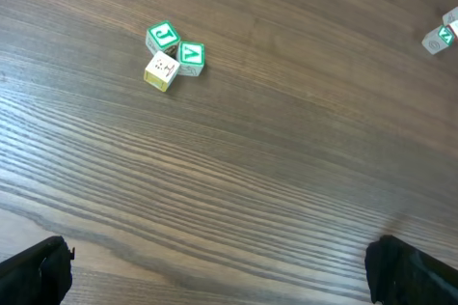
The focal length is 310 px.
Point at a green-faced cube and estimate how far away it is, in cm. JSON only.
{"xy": [161, 37], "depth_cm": 36.8}
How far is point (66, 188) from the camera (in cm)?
32.8
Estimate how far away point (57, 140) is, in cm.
33.6
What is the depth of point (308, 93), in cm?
44.8
